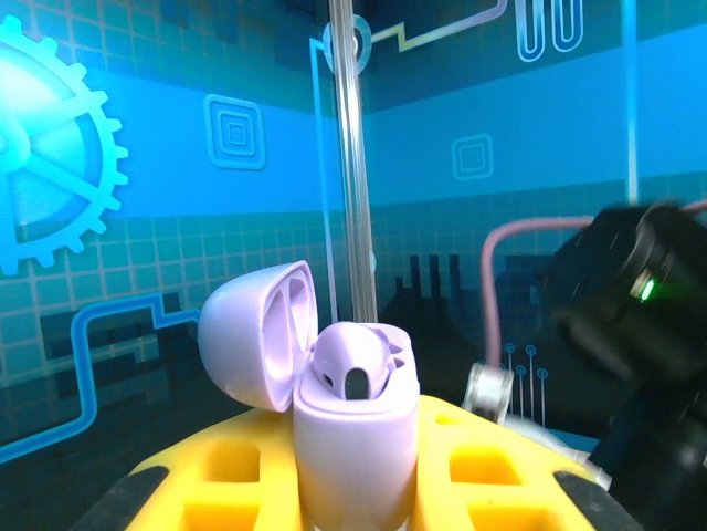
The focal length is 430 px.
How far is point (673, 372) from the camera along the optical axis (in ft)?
0.591

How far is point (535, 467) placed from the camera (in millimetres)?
62

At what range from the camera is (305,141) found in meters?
0.834

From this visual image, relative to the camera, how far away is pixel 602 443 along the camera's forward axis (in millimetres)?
217

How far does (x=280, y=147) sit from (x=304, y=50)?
0.212m

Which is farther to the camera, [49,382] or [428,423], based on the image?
[49,382]

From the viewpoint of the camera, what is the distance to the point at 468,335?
0.815 metres

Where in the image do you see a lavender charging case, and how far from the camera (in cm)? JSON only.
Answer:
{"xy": [354, 431], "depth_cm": 5.8}

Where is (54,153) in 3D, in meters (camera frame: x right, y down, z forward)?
(-0.358, -0.134, 0.510)

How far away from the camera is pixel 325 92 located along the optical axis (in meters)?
0.875

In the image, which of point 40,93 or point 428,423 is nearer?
point 428,423

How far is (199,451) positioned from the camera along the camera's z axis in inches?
2.57

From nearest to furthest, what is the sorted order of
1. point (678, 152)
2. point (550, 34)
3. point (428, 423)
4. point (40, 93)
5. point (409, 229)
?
1. point (428, 423)
2. point (40, 93)
3. point (678, 152)
4. point (550, 34)
5. point (409, 229)

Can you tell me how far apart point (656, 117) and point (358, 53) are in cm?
55.9

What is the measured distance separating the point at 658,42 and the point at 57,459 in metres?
0.938

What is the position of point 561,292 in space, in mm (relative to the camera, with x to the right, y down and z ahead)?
(97, 13, 200)

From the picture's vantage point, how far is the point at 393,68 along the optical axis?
841 millimetres
